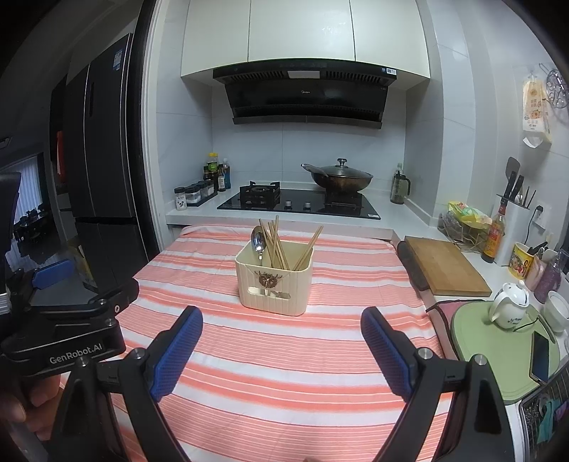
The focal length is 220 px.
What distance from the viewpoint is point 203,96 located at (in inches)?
41.78

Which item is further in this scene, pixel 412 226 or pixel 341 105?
pixel 341 105

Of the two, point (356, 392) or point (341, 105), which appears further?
point (341, 105)

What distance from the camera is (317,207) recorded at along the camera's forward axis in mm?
994

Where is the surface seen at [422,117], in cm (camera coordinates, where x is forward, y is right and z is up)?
(80.9, 73.1, 66.1)

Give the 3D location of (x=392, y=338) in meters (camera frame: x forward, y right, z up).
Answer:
(0.081, 0.049, -0.041)

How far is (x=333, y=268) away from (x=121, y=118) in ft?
3.730

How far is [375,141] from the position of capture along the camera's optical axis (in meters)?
1.141

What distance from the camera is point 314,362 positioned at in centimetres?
36.3

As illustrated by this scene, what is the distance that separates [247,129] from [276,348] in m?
1.288

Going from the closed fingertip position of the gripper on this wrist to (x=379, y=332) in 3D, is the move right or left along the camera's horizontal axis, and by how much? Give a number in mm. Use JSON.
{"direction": "right", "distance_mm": 45}

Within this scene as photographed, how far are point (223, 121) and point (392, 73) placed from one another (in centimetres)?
105.8

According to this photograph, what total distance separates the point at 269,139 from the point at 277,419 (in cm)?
137.1

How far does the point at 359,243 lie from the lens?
0.781 meters

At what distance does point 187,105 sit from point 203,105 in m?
0.177

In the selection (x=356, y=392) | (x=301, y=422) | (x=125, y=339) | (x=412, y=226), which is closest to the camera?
(x=301, y=422)

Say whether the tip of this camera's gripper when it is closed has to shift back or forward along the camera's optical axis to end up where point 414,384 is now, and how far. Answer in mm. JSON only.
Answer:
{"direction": "back", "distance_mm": 73}

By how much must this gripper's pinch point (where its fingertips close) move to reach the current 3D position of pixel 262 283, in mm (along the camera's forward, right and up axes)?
(321, -40, -43)

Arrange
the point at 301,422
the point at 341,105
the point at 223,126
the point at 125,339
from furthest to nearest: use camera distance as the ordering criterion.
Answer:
the point at 223,126
the point at 341,105
the point at 125,339
the point at 301,422

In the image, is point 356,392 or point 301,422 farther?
point 356,392

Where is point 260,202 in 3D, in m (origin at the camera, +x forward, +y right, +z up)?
(1.078, -0.104, 0.218)

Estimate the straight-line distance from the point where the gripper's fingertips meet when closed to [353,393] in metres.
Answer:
0.300

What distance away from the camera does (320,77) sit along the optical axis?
2.781 feet

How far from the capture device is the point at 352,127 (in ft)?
3.727

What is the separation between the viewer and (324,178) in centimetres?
94.9

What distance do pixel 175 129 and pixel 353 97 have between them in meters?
0.940

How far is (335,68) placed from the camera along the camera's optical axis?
715mm
